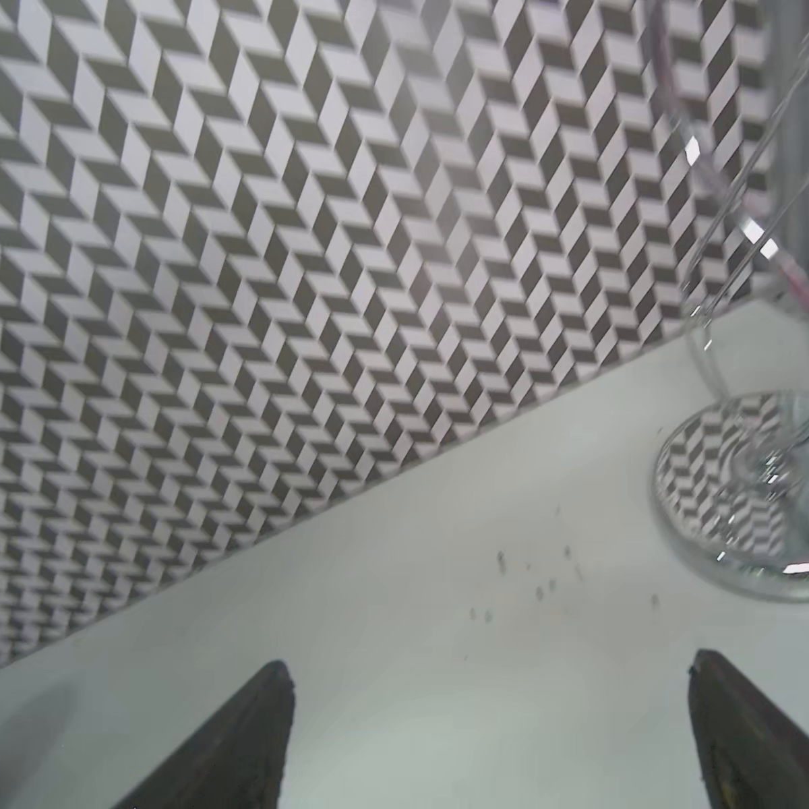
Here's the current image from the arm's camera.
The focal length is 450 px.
Prompt: Find the left/right offset of the metal rack at column 785, row 504 relative to the tips of the gripper. I need it in metres.
Response: right 0.204m

Prompt: how far do the fingers have to go forward to get to the metal rack at column 785, row 504
I need it in metres.
Response: 0.164m

